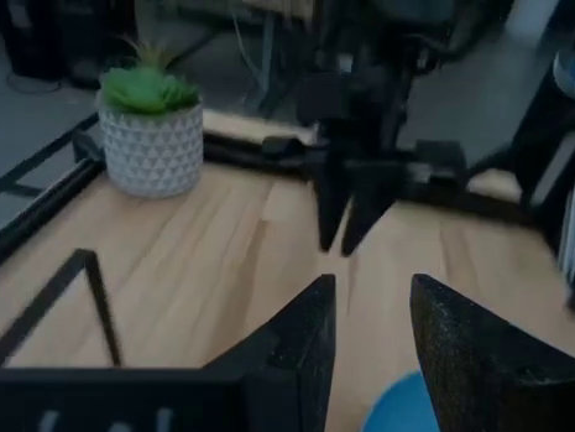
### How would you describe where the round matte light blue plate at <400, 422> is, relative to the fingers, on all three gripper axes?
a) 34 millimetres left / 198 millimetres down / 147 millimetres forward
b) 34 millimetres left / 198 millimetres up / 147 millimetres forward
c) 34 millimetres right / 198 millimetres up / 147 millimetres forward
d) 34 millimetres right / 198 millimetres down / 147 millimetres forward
d) 34 millimetres right / 198 millimetres down / 147 millimetres forward

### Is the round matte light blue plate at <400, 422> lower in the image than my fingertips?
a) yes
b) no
a) yes

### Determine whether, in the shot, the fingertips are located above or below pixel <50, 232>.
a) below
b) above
a) below

